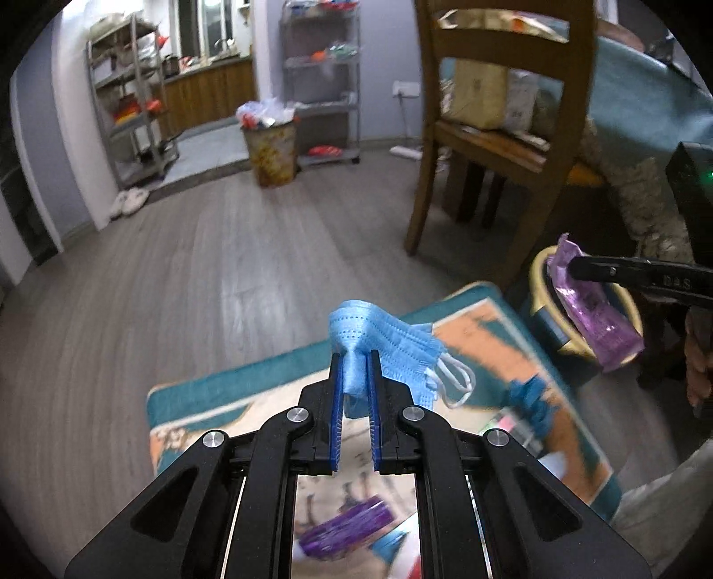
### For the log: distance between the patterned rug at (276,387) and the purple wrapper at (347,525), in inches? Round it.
around 7 in

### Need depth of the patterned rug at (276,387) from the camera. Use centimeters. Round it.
around 29 cm

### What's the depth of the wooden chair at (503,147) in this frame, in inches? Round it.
around 16 in

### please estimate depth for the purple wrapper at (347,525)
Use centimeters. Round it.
around 17 cm

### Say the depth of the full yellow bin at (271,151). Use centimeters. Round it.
around 99 cm

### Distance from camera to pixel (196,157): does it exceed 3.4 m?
no

